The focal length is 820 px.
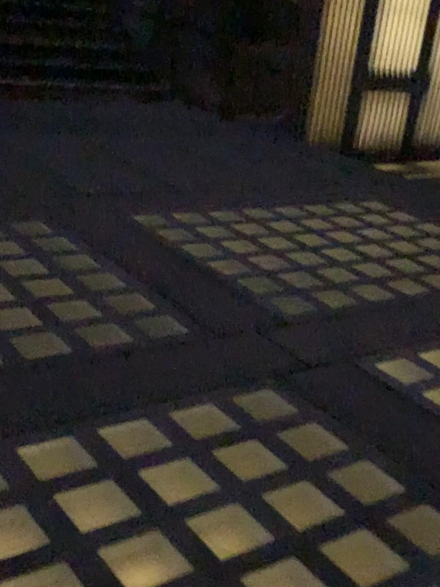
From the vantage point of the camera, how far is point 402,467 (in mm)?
2621

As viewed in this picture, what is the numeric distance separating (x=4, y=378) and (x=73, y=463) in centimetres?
58

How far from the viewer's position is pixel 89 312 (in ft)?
11.4

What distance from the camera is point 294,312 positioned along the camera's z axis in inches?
148

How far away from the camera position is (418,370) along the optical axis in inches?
130

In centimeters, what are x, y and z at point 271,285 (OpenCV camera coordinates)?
(25, -4, 404)

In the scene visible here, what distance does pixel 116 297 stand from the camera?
3.66m

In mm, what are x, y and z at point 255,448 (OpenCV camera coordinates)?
(116, 504, 2636)

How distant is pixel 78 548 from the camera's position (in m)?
2.09

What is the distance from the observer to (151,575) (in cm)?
202

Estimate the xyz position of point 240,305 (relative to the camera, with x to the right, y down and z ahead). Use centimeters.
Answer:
(9, 5, 376)

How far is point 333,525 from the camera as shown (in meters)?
2.29

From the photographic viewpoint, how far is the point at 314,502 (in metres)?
2.39
